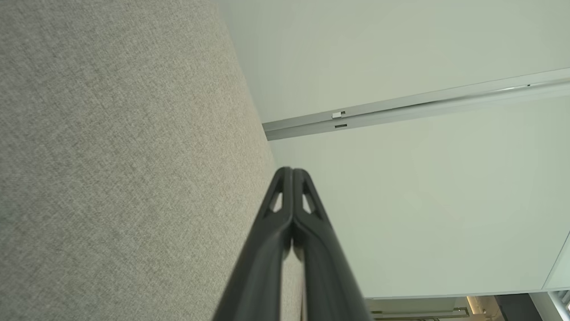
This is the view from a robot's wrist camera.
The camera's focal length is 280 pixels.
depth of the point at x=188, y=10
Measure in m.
0.263
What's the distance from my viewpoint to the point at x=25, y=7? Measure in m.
0.120
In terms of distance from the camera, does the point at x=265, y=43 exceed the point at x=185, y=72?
Yes
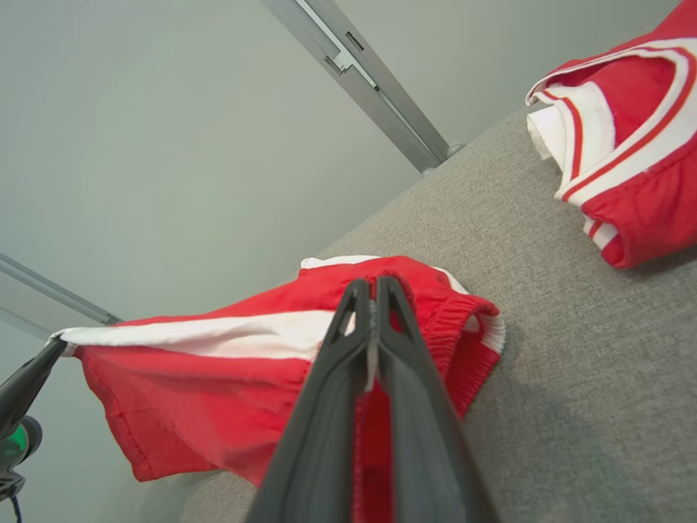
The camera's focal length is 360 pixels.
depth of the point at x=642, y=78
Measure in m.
0.166
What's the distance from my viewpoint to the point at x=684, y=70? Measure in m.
0.141
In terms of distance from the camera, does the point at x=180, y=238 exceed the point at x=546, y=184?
Yes
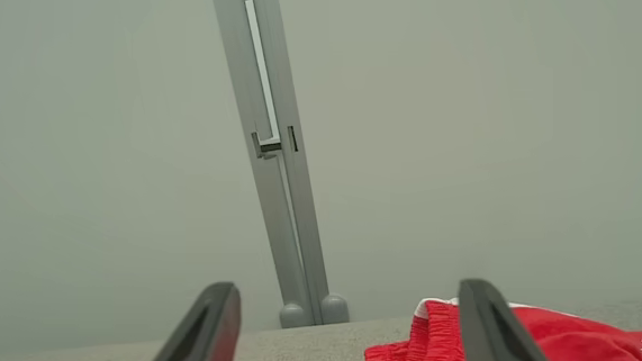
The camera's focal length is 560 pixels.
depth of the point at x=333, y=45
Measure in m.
0.669
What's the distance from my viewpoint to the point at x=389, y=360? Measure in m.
0.336
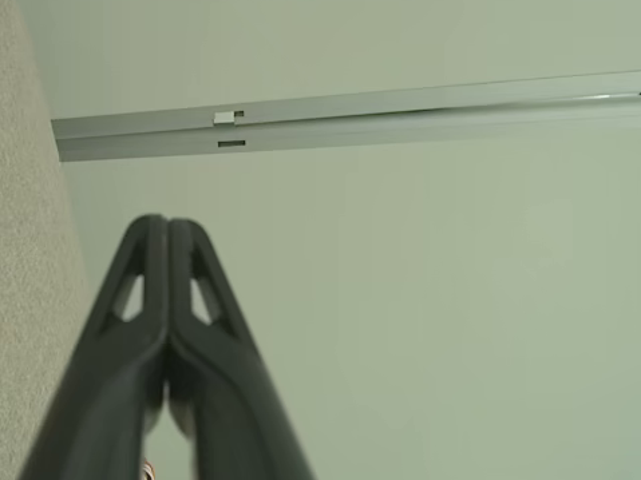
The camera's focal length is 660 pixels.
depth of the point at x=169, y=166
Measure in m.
0.785
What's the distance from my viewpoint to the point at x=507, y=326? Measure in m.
1.004
